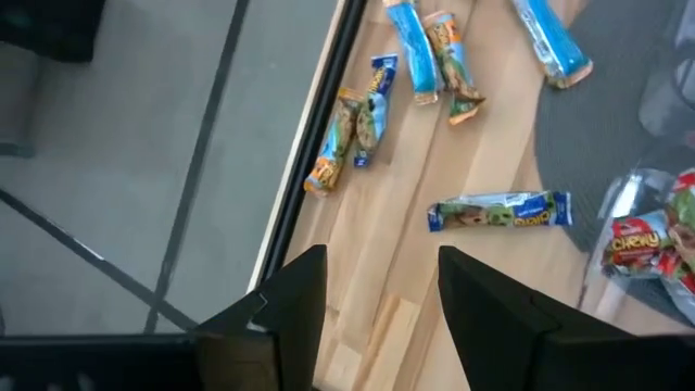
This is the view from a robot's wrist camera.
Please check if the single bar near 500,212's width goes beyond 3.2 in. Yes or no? No
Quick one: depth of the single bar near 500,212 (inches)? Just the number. 13.4
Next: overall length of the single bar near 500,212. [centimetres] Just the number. 13.2
